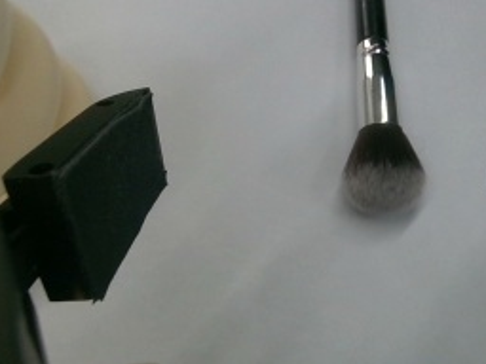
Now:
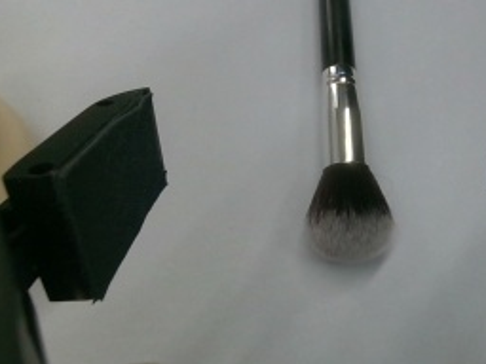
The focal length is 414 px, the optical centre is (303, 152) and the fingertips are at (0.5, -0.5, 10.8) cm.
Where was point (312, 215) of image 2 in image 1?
[349, 168]
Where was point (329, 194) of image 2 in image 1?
[365, 149]
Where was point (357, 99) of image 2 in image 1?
[391, 69]
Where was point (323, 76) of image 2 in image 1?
[358, 49]
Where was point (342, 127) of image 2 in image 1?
[377, 92]
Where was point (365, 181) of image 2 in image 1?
[398, 139]
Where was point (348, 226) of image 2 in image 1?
[384, 177]
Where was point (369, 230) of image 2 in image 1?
[403, 181]
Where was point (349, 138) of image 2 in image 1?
[384, 102]
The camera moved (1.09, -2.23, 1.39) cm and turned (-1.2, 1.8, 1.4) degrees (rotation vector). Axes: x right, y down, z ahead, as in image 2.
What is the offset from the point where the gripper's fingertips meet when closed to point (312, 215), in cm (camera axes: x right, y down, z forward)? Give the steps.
Same point in image 1: (349, 168)
Lens distortion: small
With the camera's turn undone = (349, 168) rotated by (1.2, -1.8, -1.4) degrees = (336, 158)
Shift in y = 158 - 215 = -57 px
Pixels from centre = 158 - 152 = 6 px
Depth = (focal length * move down - pixels from centre * move ahead) / shift = (414 * (-2.23) - 6 * 1.39) / (-57) = (-923.22 - 8.34) / (-57) = -931.56 / (-57) = 16.3 cm
Right of the camera = (x - centre x) * depth / focal length = (312 - 303) * 16.3 / 414 = 0.4 cm
Down from the camera = (y - centre y) * depth / focal length = (215 - 152) * 16.3 / 414 = 2.5 cm
From the fingertips = (right, down, depth) - fingertips = (0.4, 2.5, 16.3) - (0.5, -0.5, 10.8) = (-0.1, 3.0, 5.5) cm
Is that point where the fingertips would close? no
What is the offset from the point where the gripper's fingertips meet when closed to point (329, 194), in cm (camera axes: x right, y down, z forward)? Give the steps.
Same point in image 1: (365, 149)
Lens distortion: small
With the camera's turn undone = (365, 149) rotated by (1.2, -1.8, -1.4) degrees = (352, 139)
Shift in y = 139 - 194 = -55 px
Pixels from centre = 139 - 152 = -13 px
Depth = (focal length * move down - pixels from centre * move ahead) / shift = (414 * (-2.23) - (-13) * 1.39) / (-55) = (-923.22 - (-18.07)) / (-55) = -905.15 / (-55) = 16.5 cm
Right of the camera = (x - centre x) * depth / focal length = (329 - 303) * 16.5 / 414 = 1.0 cm
Down from the camera = (y - centre y) * depth / focal length = (194 - 152) * 16.5 / 414 = 1.7 cm
From the fingertips = (right, down, depth) - fingertips = (1.0, 1.7, 16.5) - (0.5, -0.5, 10.8) = (0.5, 2.2, 5.7) cm
Is that point where the fingertips would close? no
